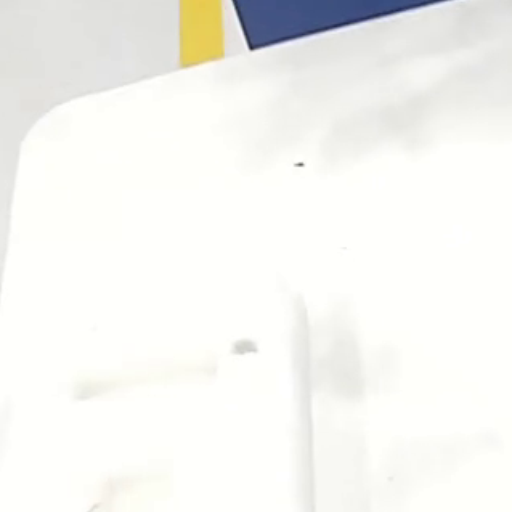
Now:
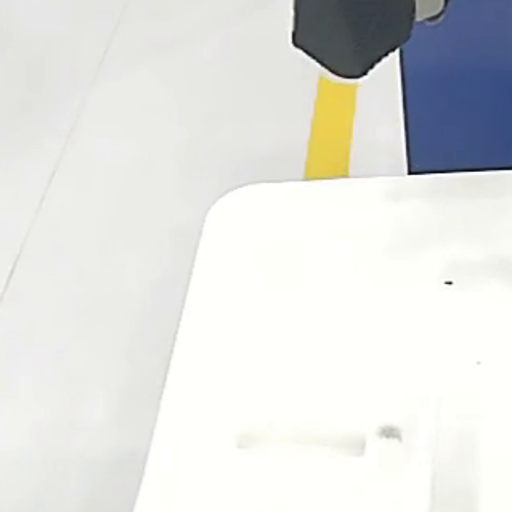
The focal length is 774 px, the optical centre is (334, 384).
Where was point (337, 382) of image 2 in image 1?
[182, 298]
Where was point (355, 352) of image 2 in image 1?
[207, 261]
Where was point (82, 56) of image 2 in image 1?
out of view
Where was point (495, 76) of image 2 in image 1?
out of view
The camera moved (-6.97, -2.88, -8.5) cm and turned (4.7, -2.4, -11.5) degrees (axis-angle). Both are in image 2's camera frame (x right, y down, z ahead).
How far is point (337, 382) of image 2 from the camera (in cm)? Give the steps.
Same point in image 1: (182, 298)
Lens distortion: small
Corrected for the turn = (182, 298) rotated by (-4.7, 2.4, 11.5) degrees = (230, 337)
Shift in x = 230 - 337 = -107 px
Pixels from centre = 230 - 334 = -104 px
Depth = (focal length * move right - pixels from centre * move ahead) / shift = (774 * (-6.97) - (-104) * (-8.5)) / (-107) = (-5394.78 - 884) / (-107) = -6278.78 / (-107) = 58.7 cm
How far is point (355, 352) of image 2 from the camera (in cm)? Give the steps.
Same point in image 1: (207, 261)
Lens distortion: small
Corrected for the turn = (207, 261) rotated by (-4.7, 2.4, 11.5) degrees = (261, 306)
Shift in x = 261 - 355 = -94 px
Pixels from centre = 261 - 334 = -73 px
Depth = (focal length * move right - pixels from centre * move ahead) / shift = (774 * (-6.97) - (-73) * (-8.5)) / (-94) = (-5394.78 - 620.5) / (-94) = -6015.28 / (-94) = 64.0 cm
